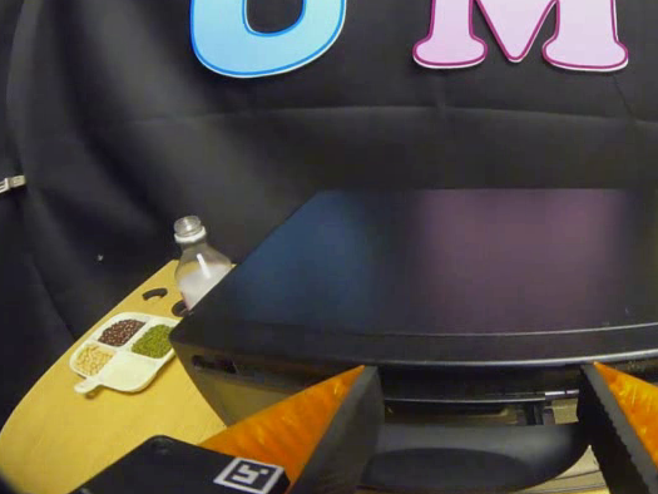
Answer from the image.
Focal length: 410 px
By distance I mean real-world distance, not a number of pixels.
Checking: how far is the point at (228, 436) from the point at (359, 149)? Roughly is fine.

roughly 61 cm

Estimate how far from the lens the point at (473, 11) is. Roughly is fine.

roughly 51 cm

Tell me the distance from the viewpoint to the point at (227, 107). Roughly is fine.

roughly 67 cm

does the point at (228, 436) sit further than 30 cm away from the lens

no

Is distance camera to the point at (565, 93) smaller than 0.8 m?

yes

